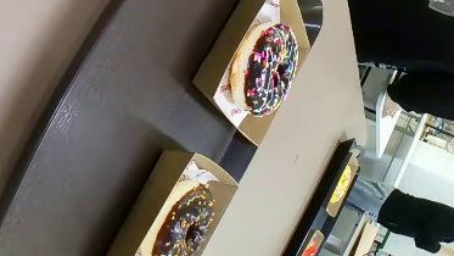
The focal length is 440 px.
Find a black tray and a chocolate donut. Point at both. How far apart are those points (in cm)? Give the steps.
Black tray: at (127, 104), depth ≈ 31.2 cm
Chocolate donut: at (268, 53), depth ≈ 40.3 cm
Gap in the image plane ≈ 12.2 cm
Depth gap = 40.3 − 31.2 = 9.1 cm
Distance = √(gap in the image plane² + depth gap²) = √(12.2² + 9.1²) = 15.2 cm
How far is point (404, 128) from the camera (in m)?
3.84
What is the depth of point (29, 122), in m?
0.24
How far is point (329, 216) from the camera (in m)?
1.08
